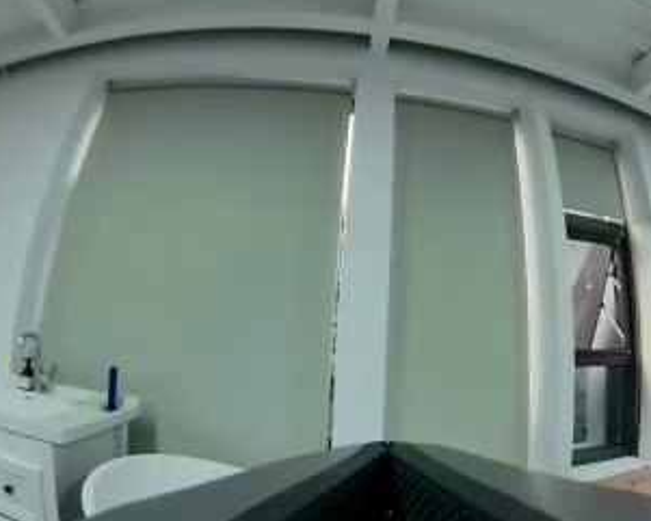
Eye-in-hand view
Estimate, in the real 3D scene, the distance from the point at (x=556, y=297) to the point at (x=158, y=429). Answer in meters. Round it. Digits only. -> 2.0
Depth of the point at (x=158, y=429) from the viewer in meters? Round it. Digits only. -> 1.4
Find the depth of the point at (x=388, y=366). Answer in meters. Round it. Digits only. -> 1.4
